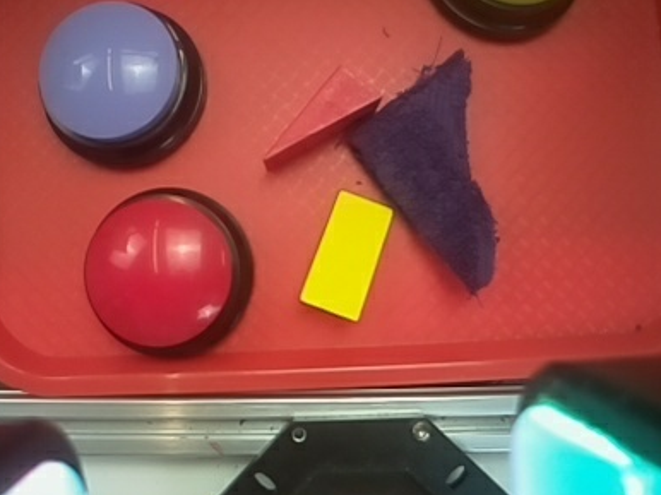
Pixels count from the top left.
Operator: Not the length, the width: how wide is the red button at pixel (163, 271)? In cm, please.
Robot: roughly 7.4 centimetres
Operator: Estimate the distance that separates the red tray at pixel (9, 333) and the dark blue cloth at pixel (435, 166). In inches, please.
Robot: roughly 9.3 inches
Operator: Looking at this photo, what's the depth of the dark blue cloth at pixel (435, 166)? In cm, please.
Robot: roughly 28.5 centimetres
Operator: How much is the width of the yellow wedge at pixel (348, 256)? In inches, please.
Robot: roughly 1.2 inches
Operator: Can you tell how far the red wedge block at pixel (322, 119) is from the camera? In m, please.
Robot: roughly 0.276 metres
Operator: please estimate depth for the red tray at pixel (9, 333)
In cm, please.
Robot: roughly 28.9 centimetres
